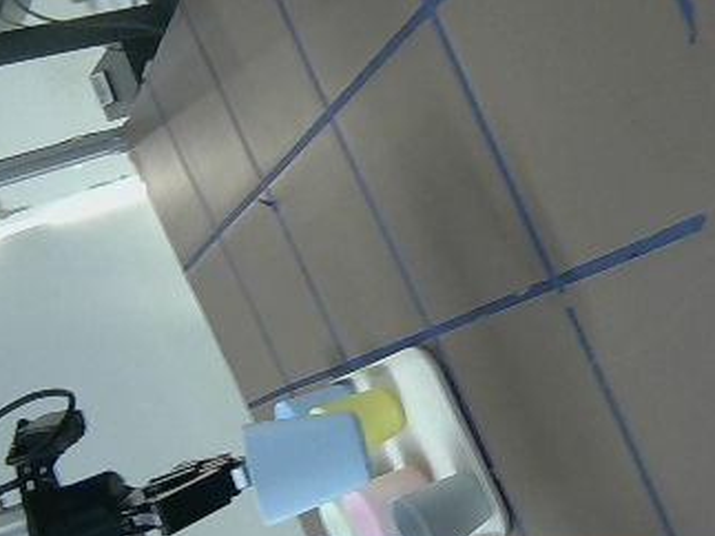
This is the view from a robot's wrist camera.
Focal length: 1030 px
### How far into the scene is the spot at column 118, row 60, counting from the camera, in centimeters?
157.5

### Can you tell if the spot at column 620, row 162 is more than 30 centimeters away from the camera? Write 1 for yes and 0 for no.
1

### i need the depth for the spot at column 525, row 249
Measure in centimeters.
82.3

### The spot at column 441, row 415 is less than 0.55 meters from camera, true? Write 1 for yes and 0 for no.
0

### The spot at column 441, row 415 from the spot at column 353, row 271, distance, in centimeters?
18.8

